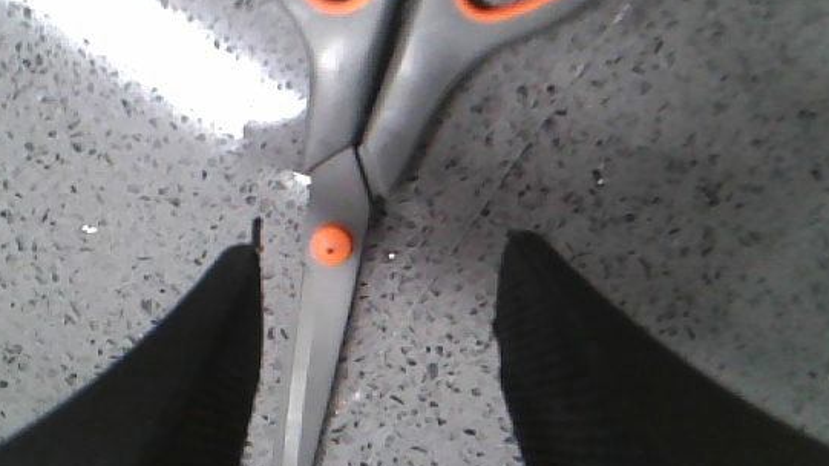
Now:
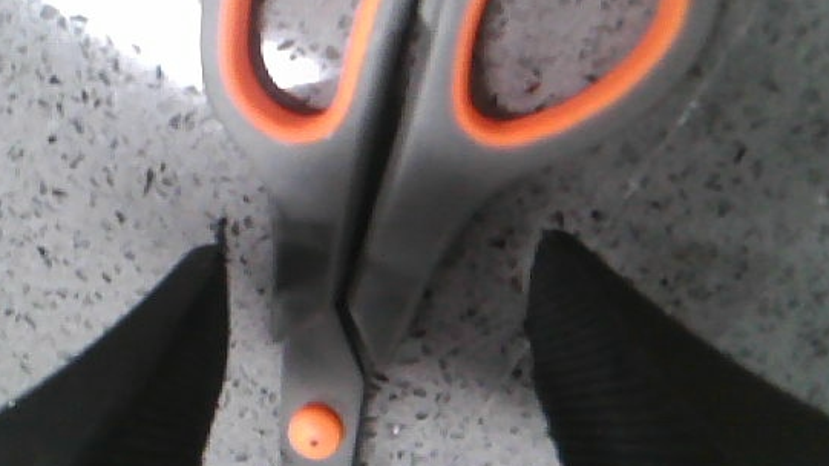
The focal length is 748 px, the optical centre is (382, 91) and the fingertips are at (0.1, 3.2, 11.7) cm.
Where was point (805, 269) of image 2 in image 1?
[703, 136]
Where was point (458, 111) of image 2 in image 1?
out of view
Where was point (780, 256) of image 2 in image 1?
[685, 126]
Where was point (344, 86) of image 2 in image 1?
out of view
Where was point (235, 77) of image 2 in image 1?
out of view
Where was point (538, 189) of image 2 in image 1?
[509, 67]
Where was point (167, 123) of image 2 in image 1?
[233, 4]
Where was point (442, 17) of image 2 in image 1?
out of view
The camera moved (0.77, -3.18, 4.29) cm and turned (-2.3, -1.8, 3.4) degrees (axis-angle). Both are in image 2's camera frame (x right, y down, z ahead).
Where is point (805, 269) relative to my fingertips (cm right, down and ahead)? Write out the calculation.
In image 1: (703, 136)
Lens distortion: small
Corrected for the turn = (703, 136) rotated by (2.3, 1.8, -3.4) degrees = (732, 86)
Disparity in y = 86 - 269 = -183 px
Pixels from centre = 86 - 91 = -5 px
Depth = (focal length * move down - pixels from centre * move ahead) / disparity = (748 * (-3.18) - (-5) * 4.29) / (-183) = (-2378.64 - (-21.45)) / (-183) = -2357.19 / (-183) = 12.9 cm
Right of the camera = (x - centre x) * depth / focal length = (805 - 382) * 12.9 / 748 = 7.3 cm
Down from the camera = (y - centre y) * depth / focal length = (269 - 91) * 12.9 / 748 = 3.1 cm
Offset = (right, down, depth) - fingertips = (7.3, 3.1, 12.9) - (0.1, 3.2, 11.7) = (7.2, -0.1, 1.2) cm
Between the fingers? no
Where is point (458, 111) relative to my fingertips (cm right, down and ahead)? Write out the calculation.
In image 1: out of view, so can't triangulate
Depth by eye: about 12.0 cm
Right of the camera = (x - centre x) * depth / focal length = (458 - 382) * 12.0 / 748 = 1.2 cm
Down from the camera = (y - centre y) * depth / focal length = (111 - 91) * 12.0 / 748 = 0.3 cm
Offset = (right, down, depth) - fingertips = (1.2, 0.3, 12.0) - (0.1, 3.2, 11.7) = (1.1, -2.9, 0.3) cm
Between the fingers? no
